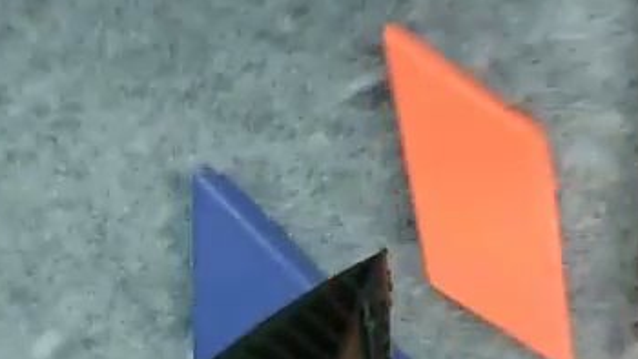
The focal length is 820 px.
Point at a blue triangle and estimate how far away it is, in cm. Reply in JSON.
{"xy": [252, 270], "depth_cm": 15.0}
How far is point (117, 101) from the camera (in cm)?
15.0
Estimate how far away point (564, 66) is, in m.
0.14
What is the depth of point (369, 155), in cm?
15.2
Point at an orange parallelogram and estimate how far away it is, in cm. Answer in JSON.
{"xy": [478, 161], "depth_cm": 14.1}
